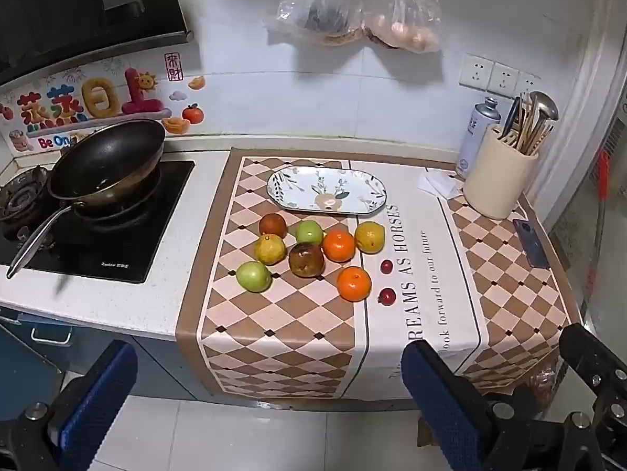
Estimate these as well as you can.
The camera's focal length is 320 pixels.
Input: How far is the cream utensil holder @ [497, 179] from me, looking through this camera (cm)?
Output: about 61.4 centimetres
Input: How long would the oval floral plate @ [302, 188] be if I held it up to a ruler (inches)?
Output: about 11.2 inches
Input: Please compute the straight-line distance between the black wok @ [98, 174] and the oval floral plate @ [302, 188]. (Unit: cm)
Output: about 53.7 centimetres
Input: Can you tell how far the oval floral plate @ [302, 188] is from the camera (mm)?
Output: about 763 millimetres
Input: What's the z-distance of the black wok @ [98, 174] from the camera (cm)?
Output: about 75.6 centimetres
